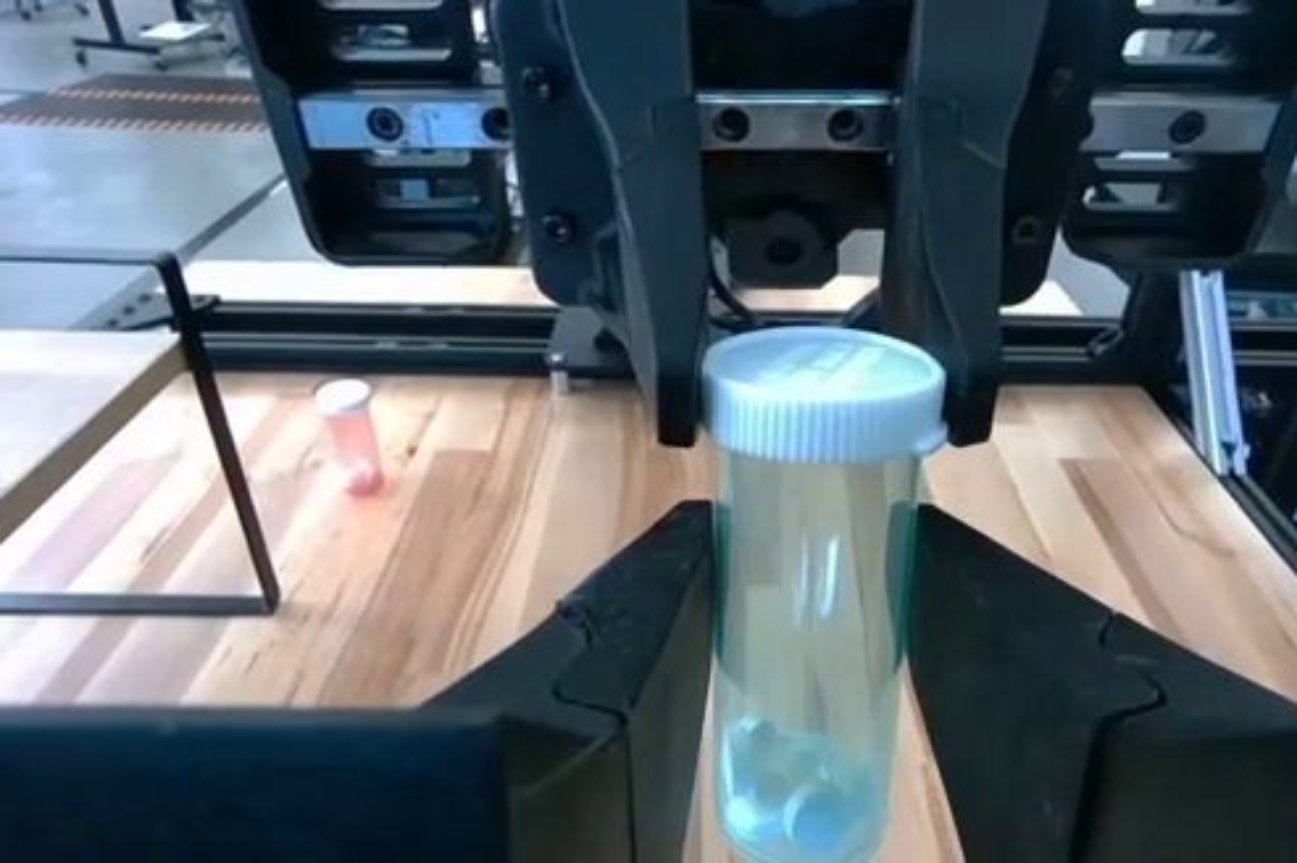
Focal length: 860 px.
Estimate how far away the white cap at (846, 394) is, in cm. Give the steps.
True size ~ 2.7 cm
Edge pixels: (703, 394), (943, 394)
Size in the image = 943 - 703 = 240 px
Depth = focal length * true size / size in the image = 860 * 2.7 / 240 = 9.7 cm
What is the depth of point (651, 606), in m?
0.075
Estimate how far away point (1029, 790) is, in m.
0.071
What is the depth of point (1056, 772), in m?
0.066
